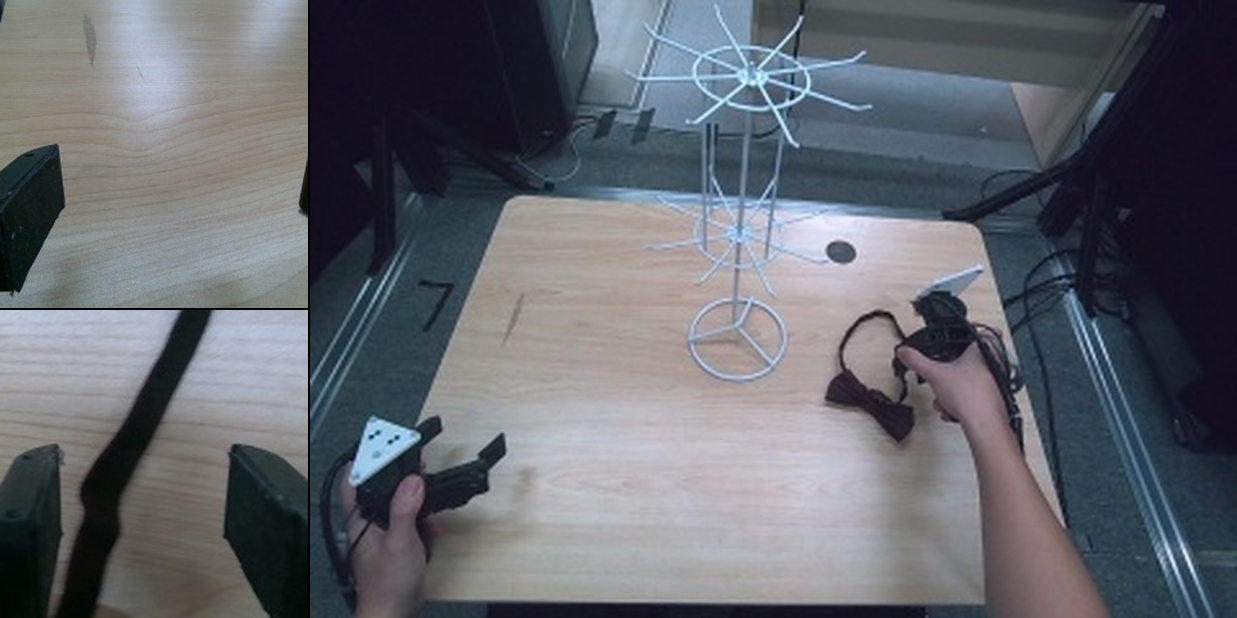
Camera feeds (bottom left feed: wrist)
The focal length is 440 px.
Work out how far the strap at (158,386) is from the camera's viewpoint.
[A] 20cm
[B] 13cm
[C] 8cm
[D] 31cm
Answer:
B
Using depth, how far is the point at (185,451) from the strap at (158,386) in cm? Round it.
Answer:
2cm.
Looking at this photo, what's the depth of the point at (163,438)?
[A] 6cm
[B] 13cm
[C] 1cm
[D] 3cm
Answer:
B
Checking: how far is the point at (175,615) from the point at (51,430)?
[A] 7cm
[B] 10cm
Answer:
A
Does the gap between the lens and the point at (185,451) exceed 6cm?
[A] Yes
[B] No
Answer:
A
